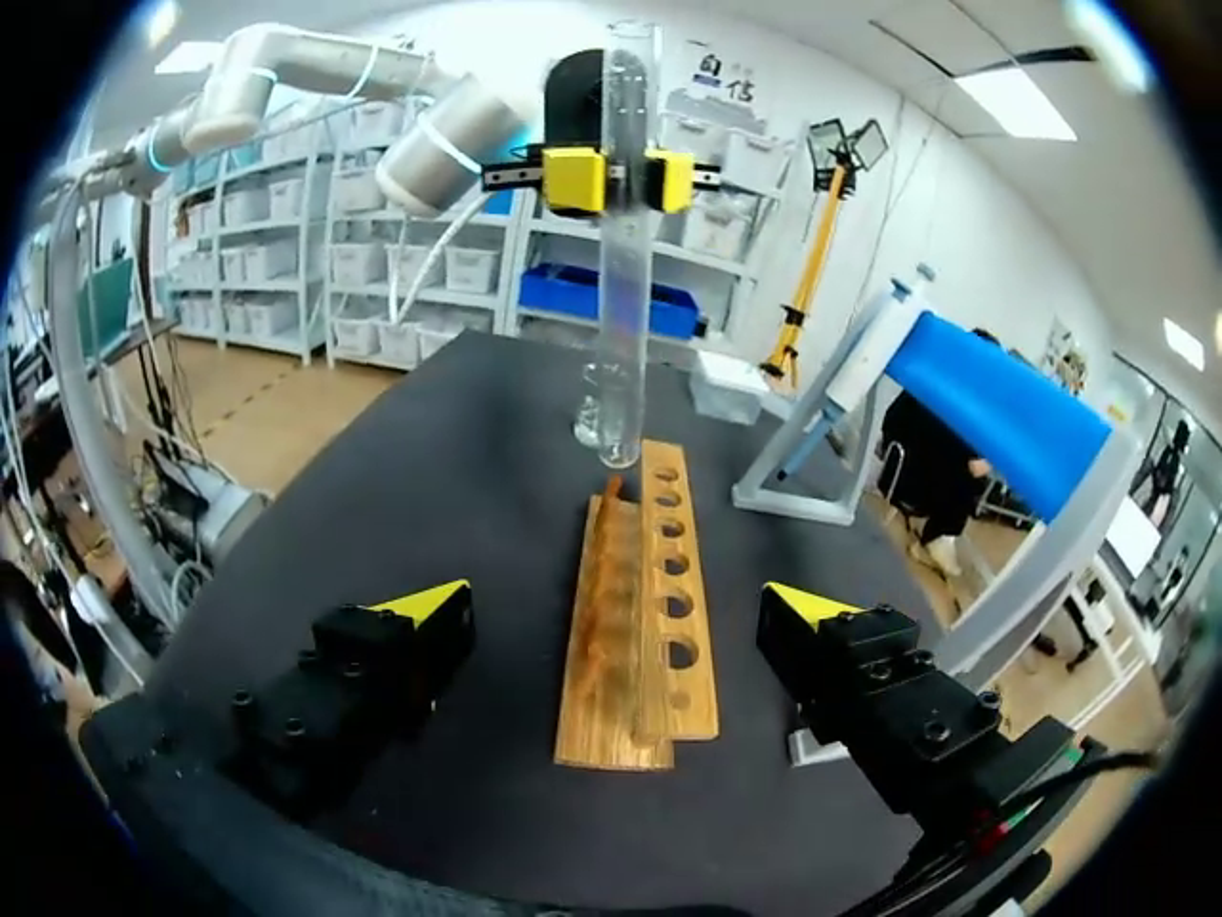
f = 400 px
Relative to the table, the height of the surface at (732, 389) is 0.051 metres.
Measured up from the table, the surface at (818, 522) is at 0.000 metres.
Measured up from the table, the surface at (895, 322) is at 0.244 metres.
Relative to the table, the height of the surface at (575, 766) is 0.000 metres.
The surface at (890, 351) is 0.220 metres above the table.
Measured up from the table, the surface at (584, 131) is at 0.307 metres.
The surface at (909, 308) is 0.260 metres above the table.
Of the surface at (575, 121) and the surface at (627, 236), the surface at (627, 236) is lower.
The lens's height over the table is 0.251 metres.
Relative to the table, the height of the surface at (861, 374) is 0.192 metres.
